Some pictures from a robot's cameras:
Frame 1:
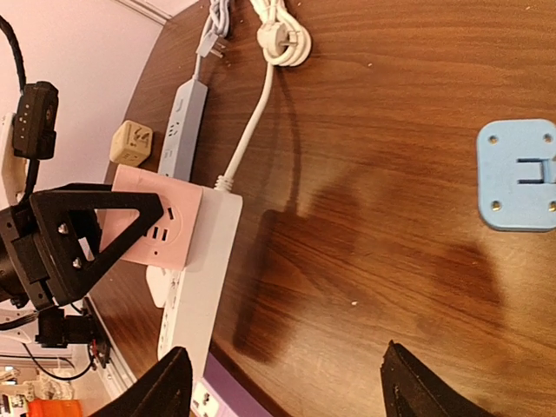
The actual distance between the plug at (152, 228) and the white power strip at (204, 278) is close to 5.1 centimetres.
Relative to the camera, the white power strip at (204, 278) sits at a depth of 19.5 centimetres.
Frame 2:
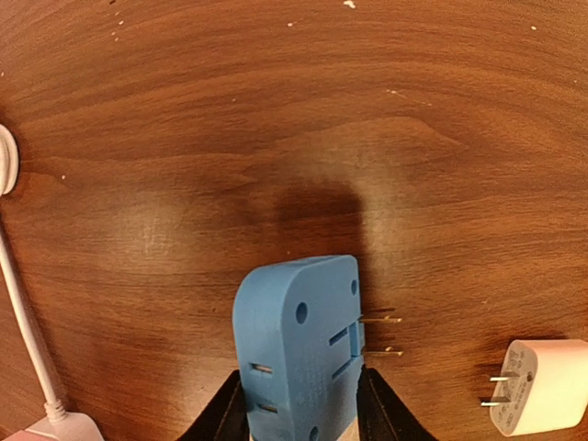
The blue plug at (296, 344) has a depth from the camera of 7.8 centimetres.
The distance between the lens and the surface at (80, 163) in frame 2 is 14.3 centimetres.
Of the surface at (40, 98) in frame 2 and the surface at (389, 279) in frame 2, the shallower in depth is the surface at (389, 279) in frame 2.
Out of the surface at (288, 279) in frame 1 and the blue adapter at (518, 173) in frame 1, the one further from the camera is the surface at (288, 279) in frame 1.
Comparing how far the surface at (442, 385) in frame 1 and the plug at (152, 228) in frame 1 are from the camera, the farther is the plug at (152, 228) in frame 1.
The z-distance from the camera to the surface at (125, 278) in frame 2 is 13.6 centimetres.
